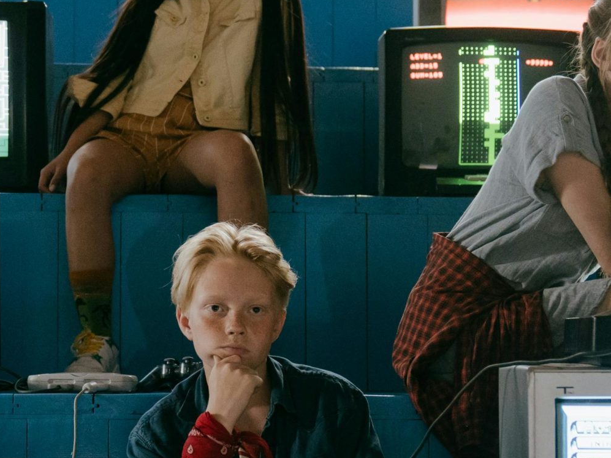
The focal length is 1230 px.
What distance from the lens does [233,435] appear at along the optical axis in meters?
2.19

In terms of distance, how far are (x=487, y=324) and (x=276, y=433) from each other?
49 centimetres

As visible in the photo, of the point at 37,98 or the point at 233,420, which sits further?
the point at 37,98

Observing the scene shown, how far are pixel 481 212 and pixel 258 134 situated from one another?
93 centimetres

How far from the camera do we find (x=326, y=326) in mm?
3209

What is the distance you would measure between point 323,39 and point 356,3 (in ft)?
0.68

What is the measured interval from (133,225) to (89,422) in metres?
0.82

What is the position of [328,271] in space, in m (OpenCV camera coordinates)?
(0.06, 0.11, 3.25)

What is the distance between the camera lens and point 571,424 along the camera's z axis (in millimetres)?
2150

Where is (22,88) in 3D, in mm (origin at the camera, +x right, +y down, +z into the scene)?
(-805, -401, 3497)

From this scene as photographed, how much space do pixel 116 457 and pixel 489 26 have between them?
233cm

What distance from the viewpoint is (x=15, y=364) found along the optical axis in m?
3.11

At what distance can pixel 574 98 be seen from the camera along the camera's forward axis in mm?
2549

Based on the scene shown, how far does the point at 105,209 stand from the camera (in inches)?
120

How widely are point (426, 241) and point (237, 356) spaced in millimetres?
1263

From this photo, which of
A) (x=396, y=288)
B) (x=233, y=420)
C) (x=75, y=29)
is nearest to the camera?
(x=233, y=420)

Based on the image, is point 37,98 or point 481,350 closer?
point 481,350

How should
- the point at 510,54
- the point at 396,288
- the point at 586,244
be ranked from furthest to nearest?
the point at 510,54, the point at 396,288, the point at 586,244

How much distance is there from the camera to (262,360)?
225cm

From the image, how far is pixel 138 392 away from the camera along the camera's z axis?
2.49m

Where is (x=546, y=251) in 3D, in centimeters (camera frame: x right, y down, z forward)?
(49, 5, 257)

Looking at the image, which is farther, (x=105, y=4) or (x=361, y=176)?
(x=105, y=4)

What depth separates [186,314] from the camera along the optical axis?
7.50 ft
